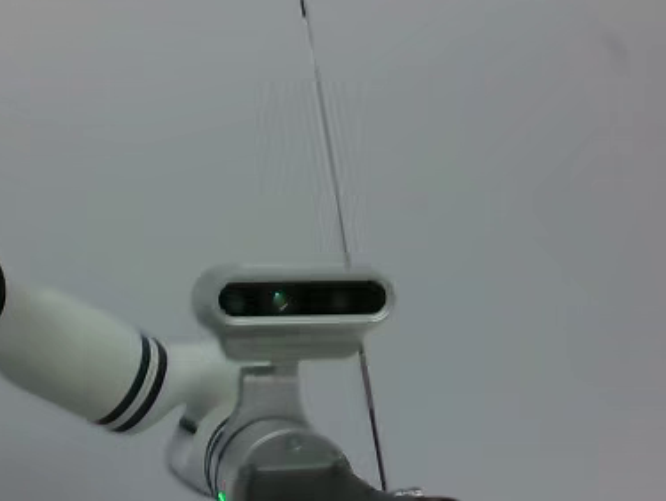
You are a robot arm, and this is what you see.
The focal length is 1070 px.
Give me the range from the camera to point column 421, row 437. Give it in centimeters. 86.0
How far is point column 283, row 38 to point column 421, row 437 in centimeters? 33.6
Need depth of point column 45, row 91 from the camera. Give it in centimeters. 83.1
